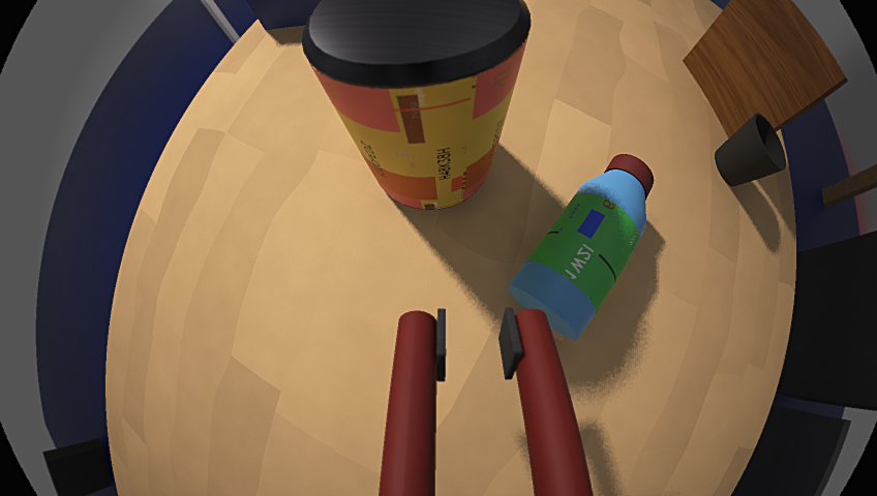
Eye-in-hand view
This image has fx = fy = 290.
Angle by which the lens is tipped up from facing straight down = 10 degrees
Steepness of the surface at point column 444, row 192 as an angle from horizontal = 90 degrees
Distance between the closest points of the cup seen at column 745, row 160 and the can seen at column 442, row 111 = 0.206m
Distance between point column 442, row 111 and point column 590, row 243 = 0.086m
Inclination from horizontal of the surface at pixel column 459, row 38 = 0 degrees
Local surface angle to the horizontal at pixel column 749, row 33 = 90 degrees
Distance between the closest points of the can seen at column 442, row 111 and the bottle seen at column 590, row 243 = 0.044m
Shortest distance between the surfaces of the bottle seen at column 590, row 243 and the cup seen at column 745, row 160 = 0.119m
